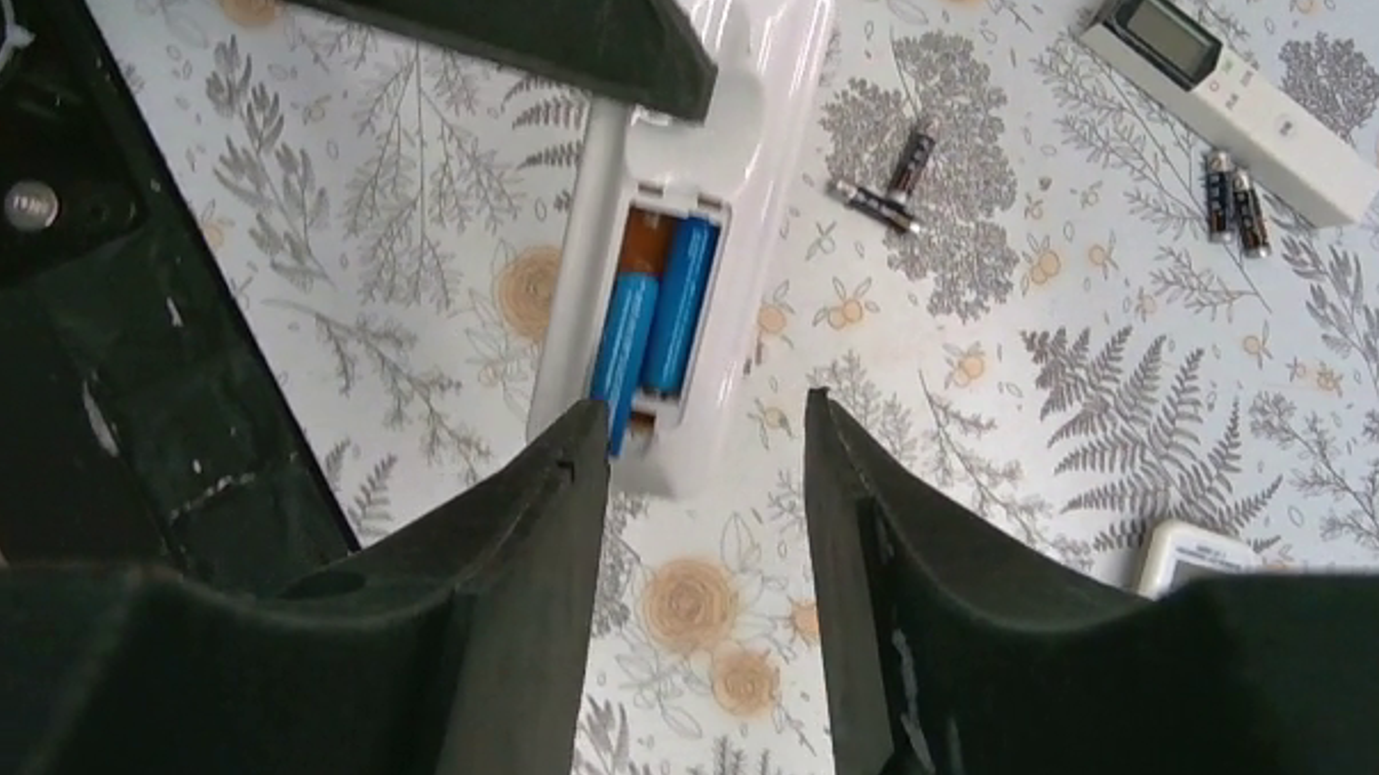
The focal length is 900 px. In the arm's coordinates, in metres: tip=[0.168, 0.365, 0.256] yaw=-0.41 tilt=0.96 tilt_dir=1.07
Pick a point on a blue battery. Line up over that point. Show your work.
Blue battery: at (691, 257)
Spot straight below the gripper: (676, 404)
Offset right in the picture ~ 0.003 m
Offset up in the picture ~ 0.034 m
Picture right, in the arm's axes = (cos(yaw), sin(yaw)) = (cos(-0.41), sin(-0.41)) = (0.917, -0.399)
Picture up, in the arm's axes = (-sin(yaw), cos(yaw)) = (0.399, 0.917)
Move = offset right * picture right + offset up * picture up = 0.003 * (0.917, -0.399) + 0.034 * (0.399, 0.917) = (0.016, 0.030) m
Target = tip + move = (0.168, 0.365) + (0.016, 0.030) = (0.184, 0.395) m
Length of the move = sqrt(0.016**2 + 0.030**2) = 0.034 m
Lined up already (within 0.02 m)? 0.034 >= 0.02, so no
